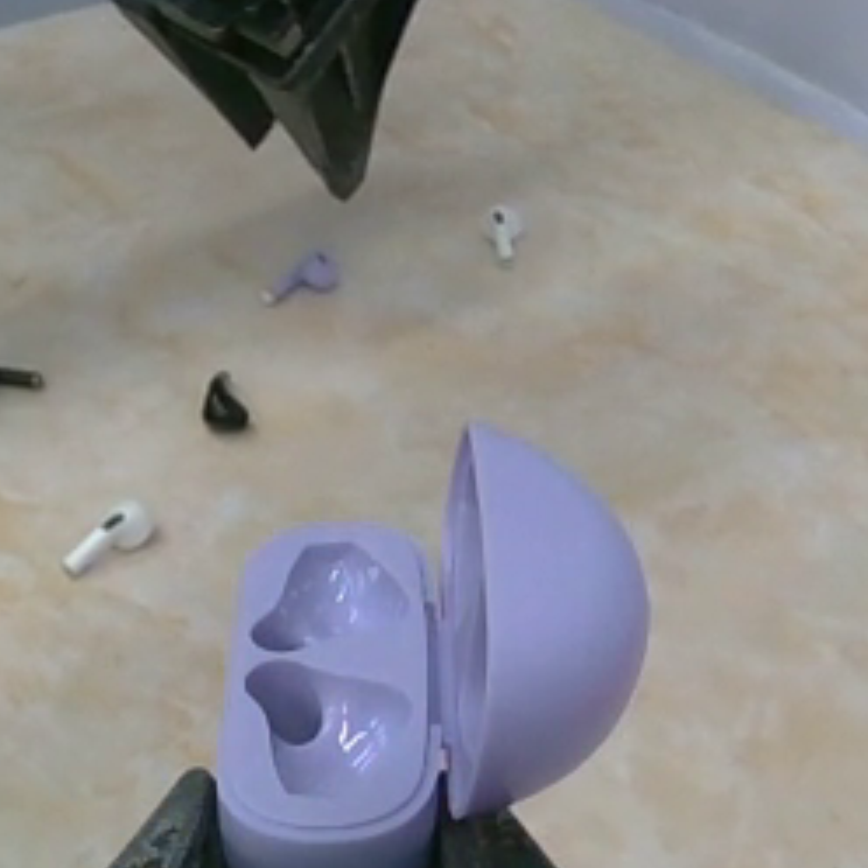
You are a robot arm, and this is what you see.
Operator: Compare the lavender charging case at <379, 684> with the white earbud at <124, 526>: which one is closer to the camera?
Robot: The lavender charging case
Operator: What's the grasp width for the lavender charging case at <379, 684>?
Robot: About 4.7 cm
